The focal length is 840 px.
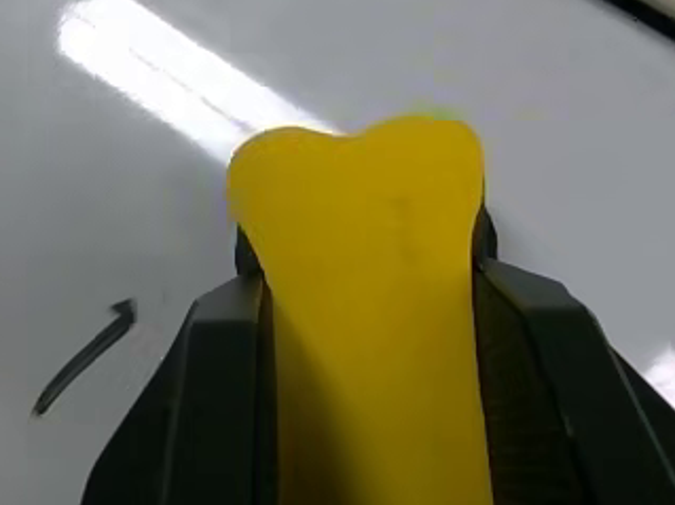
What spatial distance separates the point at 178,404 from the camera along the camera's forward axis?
70 millimetres

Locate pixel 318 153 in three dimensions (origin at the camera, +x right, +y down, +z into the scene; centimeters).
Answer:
(-0.2, -1.2, 10.5)

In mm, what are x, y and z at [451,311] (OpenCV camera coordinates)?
(13, 7, 98)

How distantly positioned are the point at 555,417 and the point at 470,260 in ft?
0.107

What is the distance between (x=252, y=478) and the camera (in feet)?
0.215

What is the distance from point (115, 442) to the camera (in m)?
0.069

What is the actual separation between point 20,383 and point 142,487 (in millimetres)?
104

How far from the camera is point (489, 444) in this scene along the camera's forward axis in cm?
9.2

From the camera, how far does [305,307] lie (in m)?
0.097

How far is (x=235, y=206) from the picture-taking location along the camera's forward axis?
0.339ft

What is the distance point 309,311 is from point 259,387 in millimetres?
24

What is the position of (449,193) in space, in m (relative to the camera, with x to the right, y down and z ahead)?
(0.014, -0.007, 0.103)

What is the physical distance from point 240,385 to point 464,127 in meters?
0.052

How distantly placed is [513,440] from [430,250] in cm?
2.5

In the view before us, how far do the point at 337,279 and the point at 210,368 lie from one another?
0.027 m

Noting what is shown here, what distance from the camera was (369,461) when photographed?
92 mm

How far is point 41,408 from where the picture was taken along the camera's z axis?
0.157m

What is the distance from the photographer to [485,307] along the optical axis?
9.3 centimetres
